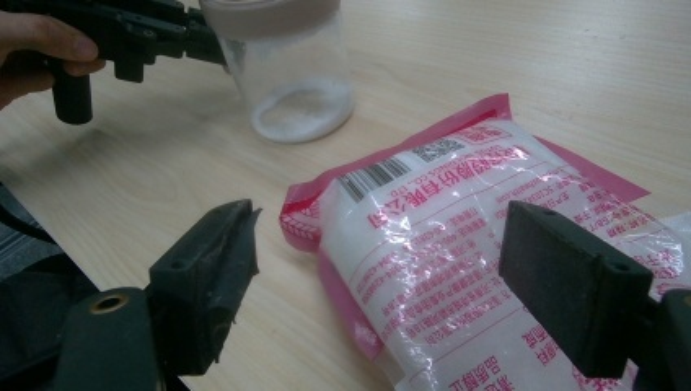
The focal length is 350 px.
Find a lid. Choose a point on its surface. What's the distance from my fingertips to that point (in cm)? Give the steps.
Where the fingertips would meet: pixel (372, 222), depth ≈ 11.2 cm
Lid: pixel (243, 20), depth ≈ 18.5 cm
Ahead = object depth - fingertip depth = 18.5 - 11.2 = 7.3 cm
Right of the fingertips ≈ -6.2 cm
Down from the fingertips ≈ -10.1 cm
Total distance = √(ahead² + right² + down²) = √(7.3² + (-6.2)² + (-10.1)²) = 13.9 cm
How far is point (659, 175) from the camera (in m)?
0.189
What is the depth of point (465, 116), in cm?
20.0
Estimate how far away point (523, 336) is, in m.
0.114
